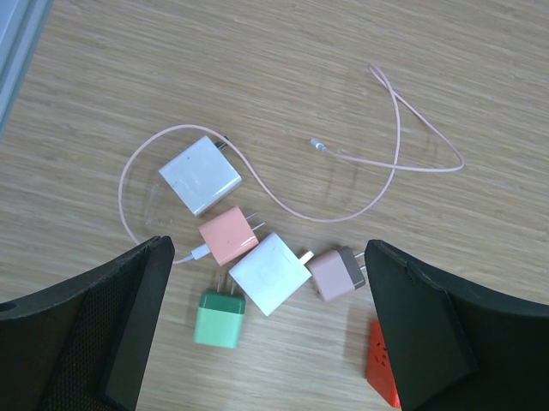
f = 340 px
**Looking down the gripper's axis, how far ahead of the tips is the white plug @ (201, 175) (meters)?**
0.138

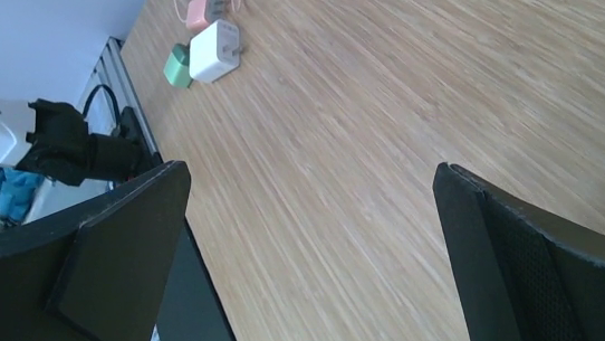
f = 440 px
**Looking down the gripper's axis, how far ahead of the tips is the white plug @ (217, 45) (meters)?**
0.289

